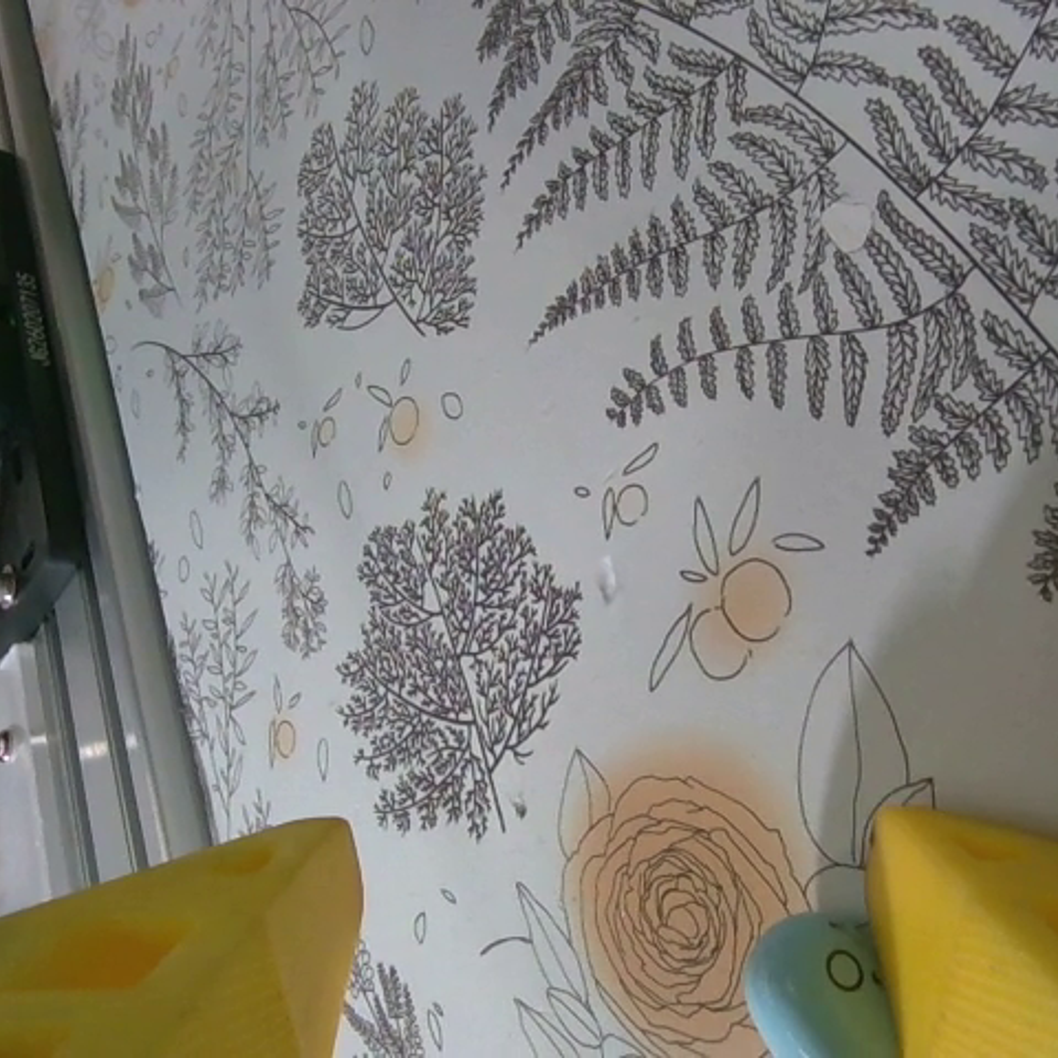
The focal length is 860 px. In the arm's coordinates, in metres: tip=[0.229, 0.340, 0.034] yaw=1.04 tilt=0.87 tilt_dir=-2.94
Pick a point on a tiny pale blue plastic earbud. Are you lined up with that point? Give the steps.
Tiny pale blue plastic earbud: at (818, 986)
Where the gripper would land, going straight down: (728, 823)
Gap right in the picture ≈ 0.016 m
Gap up in the picture ≈ -0.015 m
Picture right, in the arm's axes = (cos(yaw), sin(yaw)) = (cos(1.04), sin(1.04)) = (0.506, 0.862)
Picture up, in the arm's axes = (-sin(yaw), cos(yaw)) = (-0.862, 0.506)
Move = gap right × picture right + gap up × picture up = 0.016 × (0.506, 0.862) + (-0.015) × (-0.862, 0.506) = (0.021, 0.006) m
Goal = tip + move = (0.229, 0.340) + (0.021, 0.006) = (0.250, 0.346) m
Distance to move = √(0.021² + 0.006²) = 0.022 m
Lined up (within 0.02 m)? 0.022 ≥ 0.02, so no
